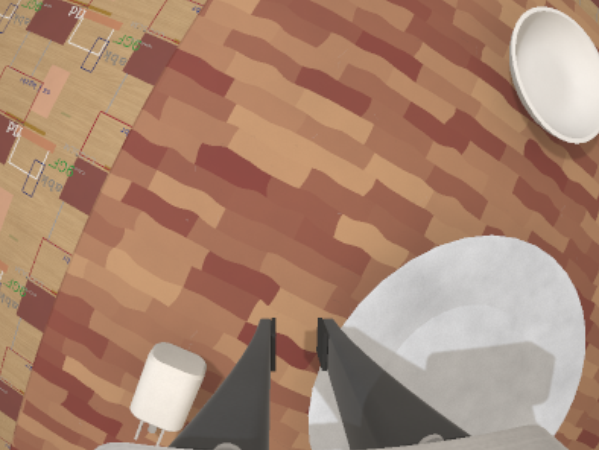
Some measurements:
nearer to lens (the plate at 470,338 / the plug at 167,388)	plug
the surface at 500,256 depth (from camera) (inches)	8.1
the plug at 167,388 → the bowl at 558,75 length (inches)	12.1
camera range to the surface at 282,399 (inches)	8.5
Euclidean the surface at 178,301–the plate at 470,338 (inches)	6.9
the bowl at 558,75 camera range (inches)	8.6
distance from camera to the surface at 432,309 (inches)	8.4
